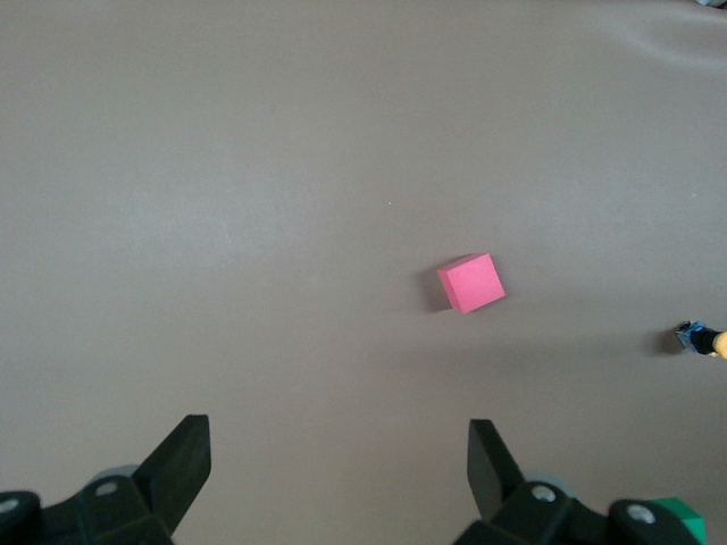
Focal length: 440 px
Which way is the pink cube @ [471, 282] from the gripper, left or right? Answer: right
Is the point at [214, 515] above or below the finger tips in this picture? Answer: below
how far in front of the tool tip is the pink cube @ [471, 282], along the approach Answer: 398 mm
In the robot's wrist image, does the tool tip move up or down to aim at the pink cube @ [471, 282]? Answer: up
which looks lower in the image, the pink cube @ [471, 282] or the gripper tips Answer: the gripper tips
